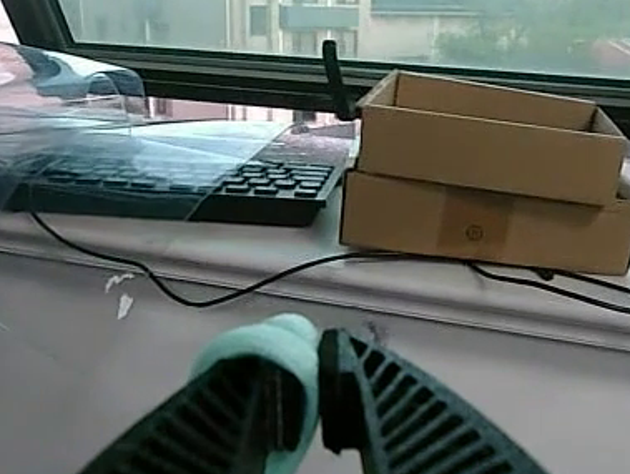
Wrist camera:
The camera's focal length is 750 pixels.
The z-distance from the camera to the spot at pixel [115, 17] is 84.4 centimetres.
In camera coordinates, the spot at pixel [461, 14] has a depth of 73.6 centimetres.
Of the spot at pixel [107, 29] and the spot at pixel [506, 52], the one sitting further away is the spot at pixel [107, 29].
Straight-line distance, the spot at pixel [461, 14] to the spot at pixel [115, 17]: 38.2 centimetres.
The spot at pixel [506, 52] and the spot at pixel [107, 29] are 44.0 centimetres apart.
